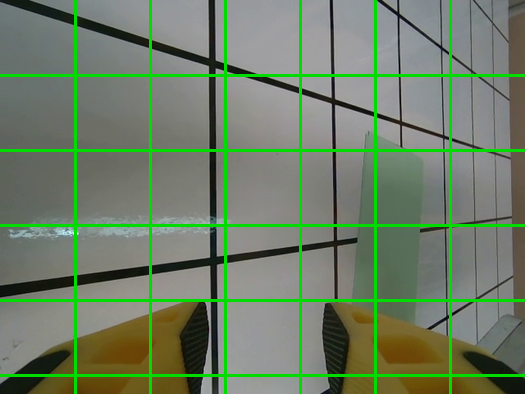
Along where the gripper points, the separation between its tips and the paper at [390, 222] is one hundred seventy-two millimetres.
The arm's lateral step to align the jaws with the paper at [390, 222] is one hundred eight millimetres to the right.
